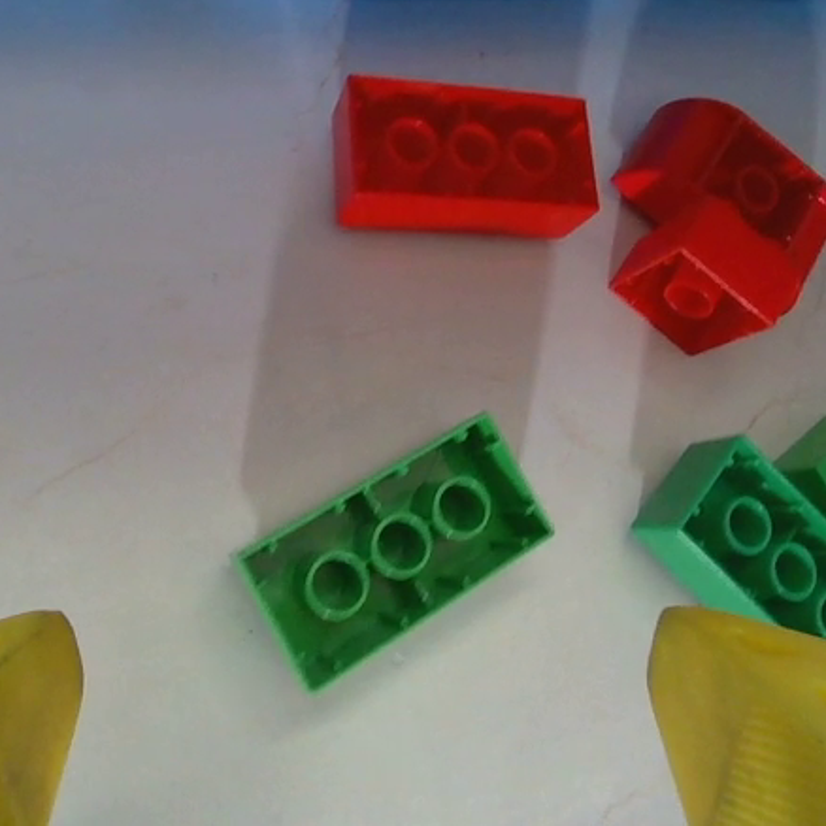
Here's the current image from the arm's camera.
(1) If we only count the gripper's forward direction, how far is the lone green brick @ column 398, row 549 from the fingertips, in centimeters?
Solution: roughly 5.9 cm
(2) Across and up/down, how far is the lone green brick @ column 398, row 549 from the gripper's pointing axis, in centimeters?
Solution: 0.8 cm to the right / 3.2 cm down
